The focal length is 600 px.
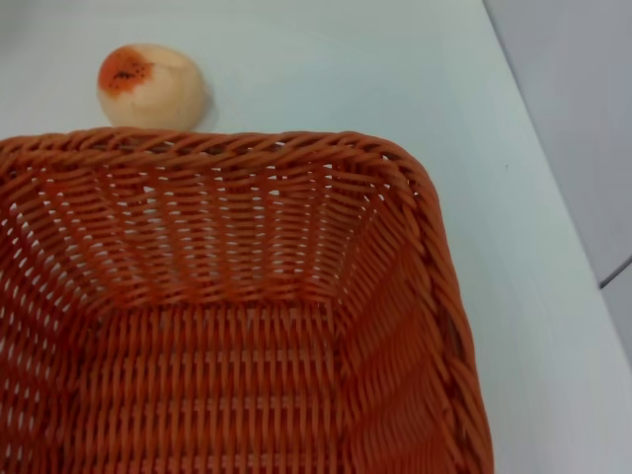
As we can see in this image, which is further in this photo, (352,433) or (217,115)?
(217,115)

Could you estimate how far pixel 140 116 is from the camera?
0.372 meters

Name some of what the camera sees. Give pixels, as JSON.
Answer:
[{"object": "pastry", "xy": [150, 88]}]

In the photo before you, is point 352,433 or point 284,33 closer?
point 352,433

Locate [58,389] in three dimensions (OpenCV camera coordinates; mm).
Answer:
(-133, 76, 305)

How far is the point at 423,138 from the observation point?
43.1cm

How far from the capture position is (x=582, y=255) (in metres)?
0.394

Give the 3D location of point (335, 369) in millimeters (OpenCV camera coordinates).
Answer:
(7, 72, 326)

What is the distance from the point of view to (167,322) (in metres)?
0.336

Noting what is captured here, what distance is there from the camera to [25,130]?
0.390 meters

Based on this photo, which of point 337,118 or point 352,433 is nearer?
point 352,433

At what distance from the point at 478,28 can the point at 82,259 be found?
14.77 inches

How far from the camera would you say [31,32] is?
0.432 m

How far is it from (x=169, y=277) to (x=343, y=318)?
9.9 centimetres

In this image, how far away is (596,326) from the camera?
1.221ft

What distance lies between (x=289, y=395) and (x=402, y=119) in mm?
222

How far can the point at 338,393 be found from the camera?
1.042 ft

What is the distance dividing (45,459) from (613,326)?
0.326 m
